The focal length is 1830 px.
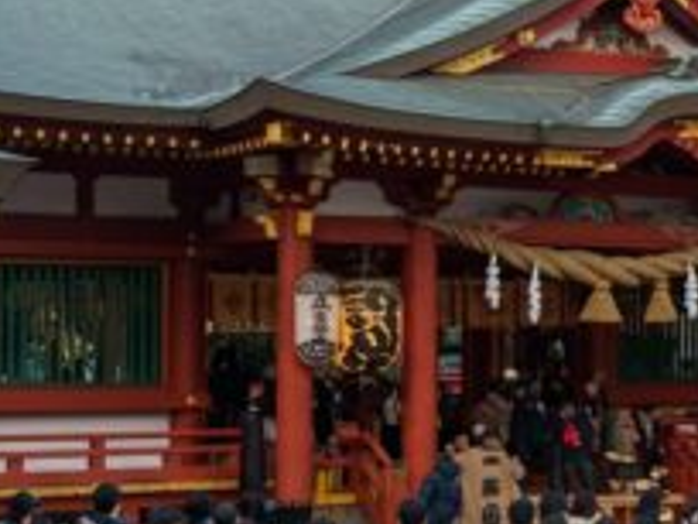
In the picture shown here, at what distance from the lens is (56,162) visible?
19538 millimetres

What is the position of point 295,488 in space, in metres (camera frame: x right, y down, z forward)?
(-0.52, 2.24, 18.29)

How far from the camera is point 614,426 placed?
21.7 m

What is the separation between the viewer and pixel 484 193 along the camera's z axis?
20.6m

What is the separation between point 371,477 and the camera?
1886 cm

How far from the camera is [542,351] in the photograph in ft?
79.3

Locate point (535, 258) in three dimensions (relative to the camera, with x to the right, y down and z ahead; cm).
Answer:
(202, -4, 1977)

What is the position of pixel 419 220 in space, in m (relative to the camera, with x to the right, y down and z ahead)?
(0.74, -0.43, 19.34)

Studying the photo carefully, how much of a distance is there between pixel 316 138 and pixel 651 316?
18.1ft

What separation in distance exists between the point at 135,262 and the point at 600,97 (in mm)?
5274

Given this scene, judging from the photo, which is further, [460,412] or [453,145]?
[460,412]

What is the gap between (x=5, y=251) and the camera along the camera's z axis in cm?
1928

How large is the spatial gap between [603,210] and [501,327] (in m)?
3.47

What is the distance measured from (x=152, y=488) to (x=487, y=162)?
4.78m

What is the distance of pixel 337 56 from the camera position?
20.6m

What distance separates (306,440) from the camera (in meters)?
18.4

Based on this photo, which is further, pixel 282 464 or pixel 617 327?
pixel 617 327

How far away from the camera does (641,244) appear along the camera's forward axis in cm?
2061

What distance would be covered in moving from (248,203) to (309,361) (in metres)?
2.11

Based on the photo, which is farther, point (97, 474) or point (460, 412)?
point (460, 412)

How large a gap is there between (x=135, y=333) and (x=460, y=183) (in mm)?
3845
